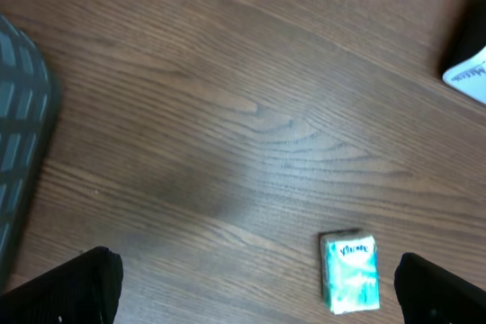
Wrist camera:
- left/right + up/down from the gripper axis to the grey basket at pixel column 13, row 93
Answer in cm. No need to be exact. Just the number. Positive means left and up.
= [+15, +3]
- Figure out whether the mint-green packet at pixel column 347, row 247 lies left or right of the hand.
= right
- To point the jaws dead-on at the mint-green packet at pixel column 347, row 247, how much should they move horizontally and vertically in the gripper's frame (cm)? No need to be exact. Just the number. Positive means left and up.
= [-9, -13]
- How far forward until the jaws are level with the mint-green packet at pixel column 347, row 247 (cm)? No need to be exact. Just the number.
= 15
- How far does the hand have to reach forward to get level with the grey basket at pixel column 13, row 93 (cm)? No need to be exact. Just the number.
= 11
